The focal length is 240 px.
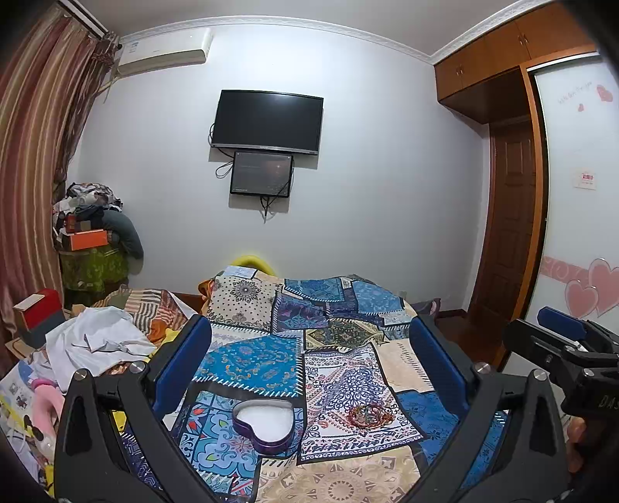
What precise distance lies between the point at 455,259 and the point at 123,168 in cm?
299.2

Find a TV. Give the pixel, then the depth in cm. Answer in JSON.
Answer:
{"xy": [268, 122], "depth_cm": 143.2}

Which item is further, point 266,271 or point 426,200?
point 426,200

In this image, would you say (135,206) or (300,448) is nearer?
(300,448)

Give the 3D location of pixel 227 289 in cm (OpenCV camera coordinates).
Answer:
(-28.8, 13.8, 78.8)

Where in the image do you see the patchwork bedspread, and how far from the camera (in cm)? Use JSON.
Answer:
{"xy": [252, 360], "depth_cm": 46.9}

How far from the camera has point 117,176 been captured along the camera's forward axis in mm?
1351

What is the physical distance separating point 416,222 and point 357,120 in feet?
3.08

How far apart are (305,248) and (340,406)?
1.42 meters

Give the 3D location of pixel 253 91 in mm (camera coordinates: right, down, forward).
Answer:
(-398, -1111, 1368)

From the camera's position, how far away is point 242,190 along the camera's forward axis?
1.49 meters

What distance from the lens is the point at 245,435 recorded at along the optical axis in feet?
0.88

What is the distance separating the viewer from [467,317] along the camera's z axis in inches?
78.46

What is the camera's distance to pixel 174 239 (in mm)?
1538

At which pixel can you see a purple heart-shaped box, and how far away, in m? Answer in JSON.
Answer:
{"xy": [264, 426], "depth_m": 0.280}

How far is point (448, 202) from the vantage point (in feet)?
6.03

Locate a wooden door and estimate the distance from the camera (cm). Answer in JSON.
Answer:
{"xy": [507, 240], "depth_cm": 157.7}

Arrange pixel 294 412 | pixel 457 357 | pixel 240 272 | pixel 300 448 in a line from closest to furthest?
pixel 457 357 → pixel 300 448 → pixel 294 412 → pixel 240 272

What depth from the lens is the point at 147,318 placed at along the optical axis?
836 mm

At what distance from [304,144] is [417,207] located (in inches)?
40.45

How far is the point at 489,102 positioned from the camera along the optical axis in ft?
4.28
